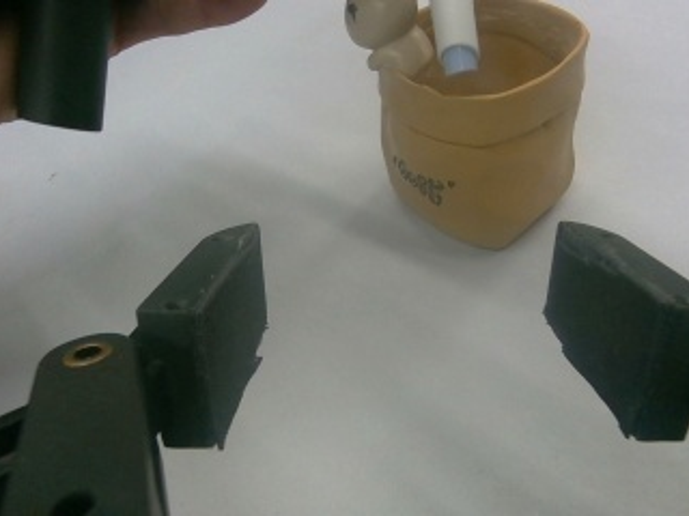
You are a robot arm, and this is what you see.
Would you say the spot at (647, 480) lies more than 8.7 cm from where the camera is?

Yes

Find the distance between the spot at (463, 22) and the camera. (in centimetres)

About 13.8 cm

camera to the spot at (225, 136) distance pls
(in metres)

About 0.316 m

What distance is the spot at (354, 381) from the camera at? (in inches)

About 7.1 in

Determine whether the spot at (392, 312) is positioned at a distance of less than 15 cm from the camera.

No

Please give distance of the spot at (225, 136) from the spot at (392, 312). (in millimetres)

About 188 mm

